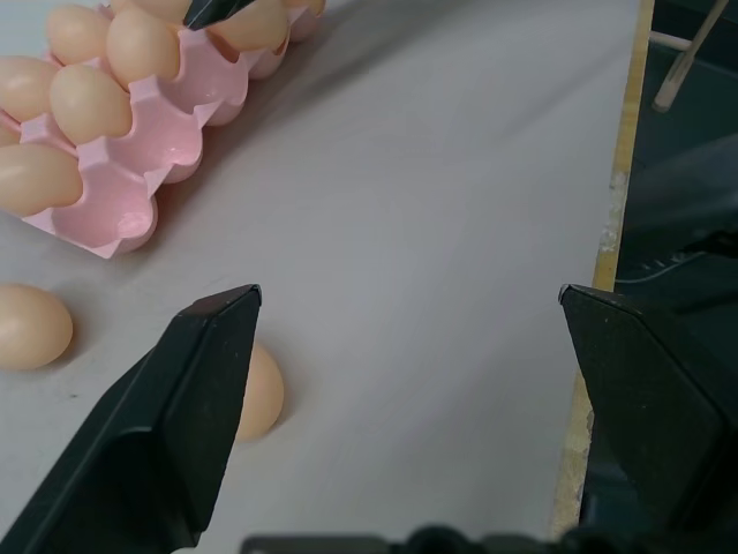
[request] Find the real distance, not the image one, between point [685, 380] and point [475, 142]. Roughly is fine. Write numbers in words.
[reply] eight inches
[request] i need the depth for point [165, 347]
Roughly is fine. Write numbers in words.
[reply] three inches
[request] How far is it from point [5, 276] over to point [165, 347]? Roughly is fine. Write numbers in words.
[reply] nine inches
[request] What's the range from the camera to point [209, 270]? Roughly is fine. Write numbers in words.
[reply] nine inches
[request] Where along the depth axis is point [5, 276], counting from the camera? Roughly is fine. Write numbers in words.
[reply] nine inches
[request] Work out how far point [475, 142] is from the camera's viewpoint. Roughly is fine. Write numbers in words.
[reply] ten inches
